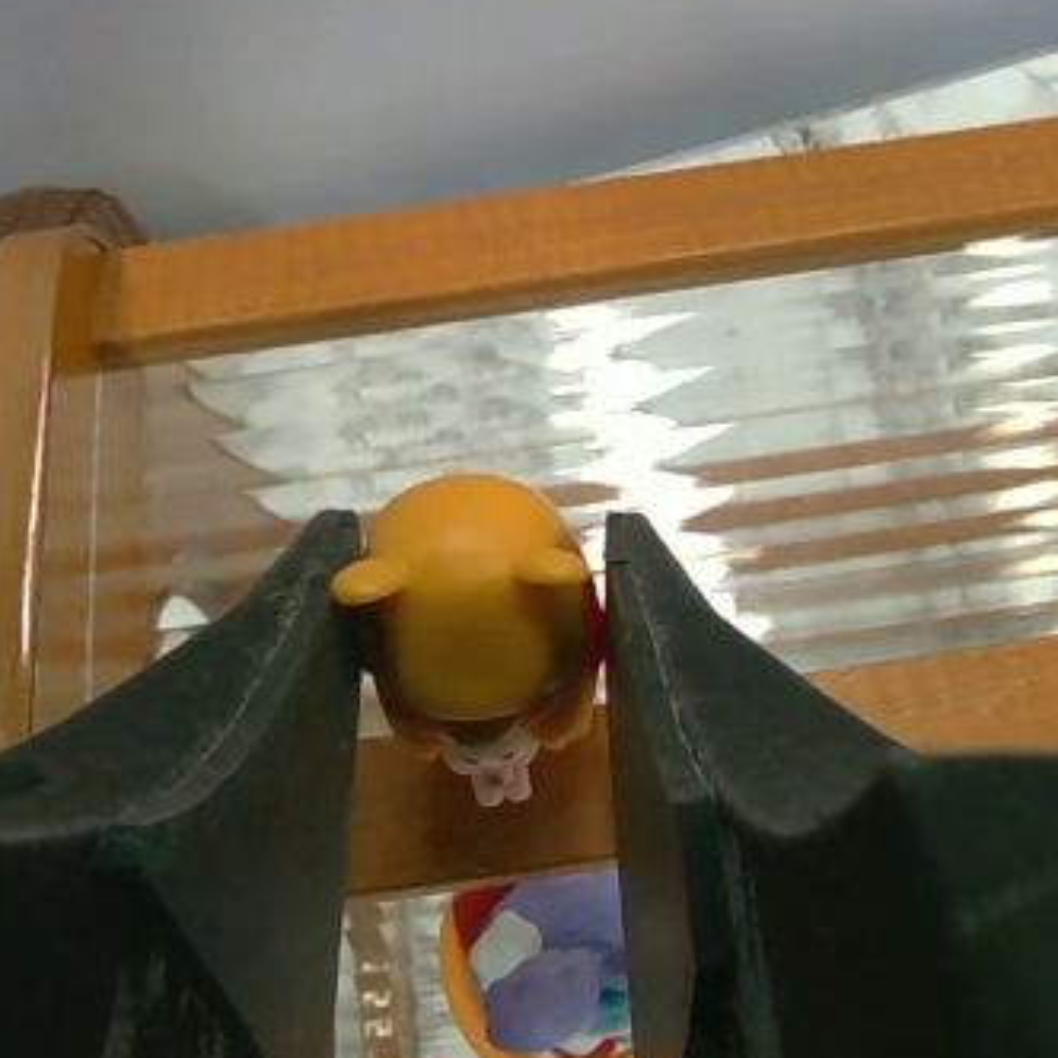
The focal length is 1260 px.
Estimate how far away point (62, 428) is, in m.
0.179
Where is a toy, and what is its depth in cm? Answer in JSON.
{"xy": [470, 587], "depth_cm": 12.4}
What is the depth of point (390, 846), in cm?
15.0
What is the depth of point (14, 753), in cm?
7.9
